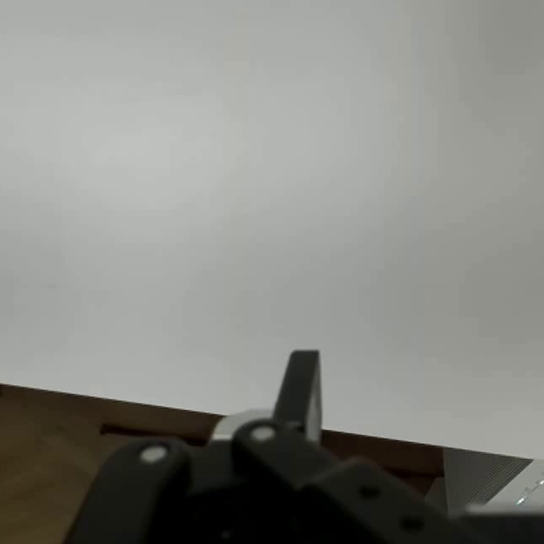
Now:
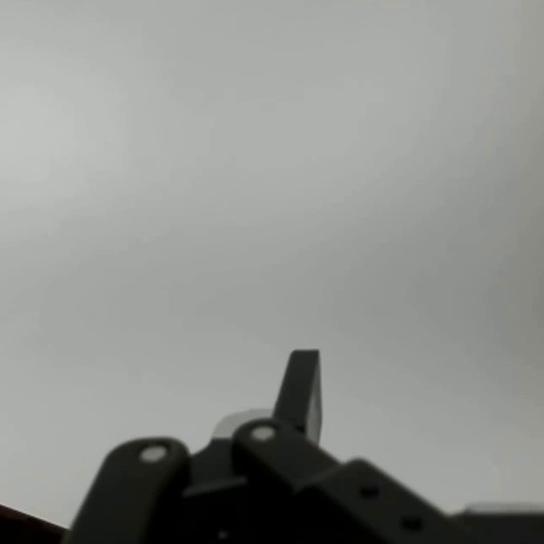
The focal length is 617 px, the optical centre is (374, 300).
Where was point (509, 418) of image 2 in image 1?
out of view
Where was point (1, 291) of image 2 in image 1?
[301, 211]
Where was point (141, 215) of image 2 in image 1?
[421, 82]
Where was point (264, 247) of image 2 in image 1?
out of view
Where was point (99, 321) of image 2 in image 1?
[394, 213]
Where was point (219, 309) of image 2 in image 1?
[508, 160]
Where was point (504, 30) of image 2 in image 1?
out of view
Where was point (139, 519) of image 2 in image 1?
on the gripper
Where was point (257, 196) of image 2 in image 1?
[536, 15]
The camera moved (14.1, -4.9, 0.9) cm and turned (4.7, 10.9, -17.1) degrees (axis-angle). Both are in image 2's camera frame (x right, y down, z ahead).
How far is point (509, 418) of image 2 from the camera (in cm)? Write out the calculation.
Match in image 1: out of view, so can't triangulate
Depth ≈ 49.2 cm
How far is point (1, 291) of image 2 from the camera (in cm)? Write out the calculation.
Match in image 1: (301, 211)
Lens distortion: small
Corrected for the turn = (301, 211) rotated by (-4.7, -10.9, 17.1) degrees = (204, 224)
Shift in x = 204 - 1 = 203 px
Pixels from centre = 204 - 374 = -170 px
Depth = (focal length · move right - pixels from centre · move ahead) / shift = (617 · 14.1 - (-170) · 0.9) / 203 = (8699.7 - (-153)) / 203 = 8852.7 / 203 = 43.6 cm
